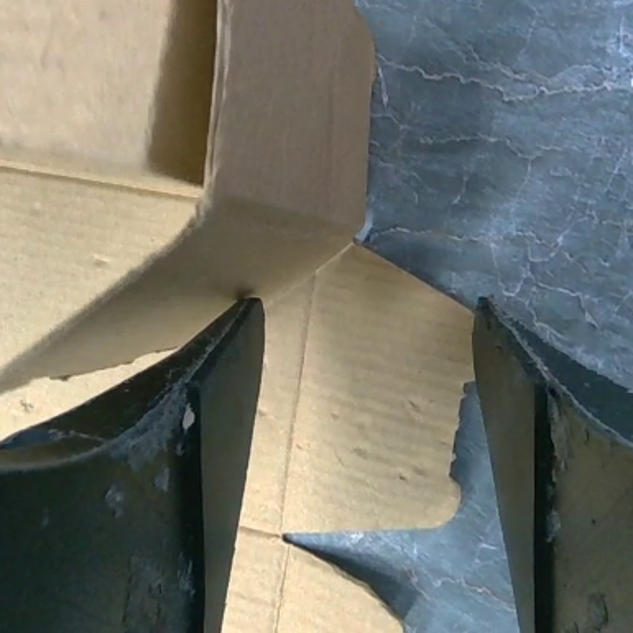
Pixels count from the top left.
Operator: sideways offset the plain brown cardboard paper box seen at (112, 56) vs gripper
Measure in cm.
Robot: Left by 3.0cm
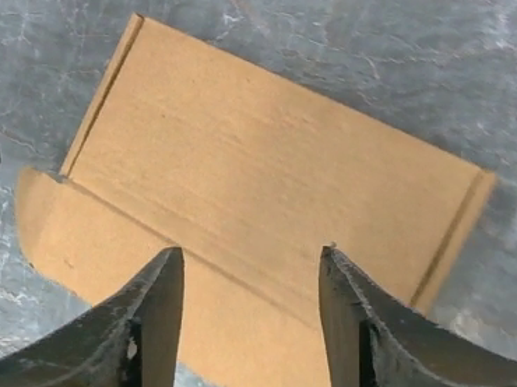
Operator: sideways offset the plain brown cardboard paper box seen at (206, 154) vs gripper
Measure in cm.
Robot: Left by 2.0cm
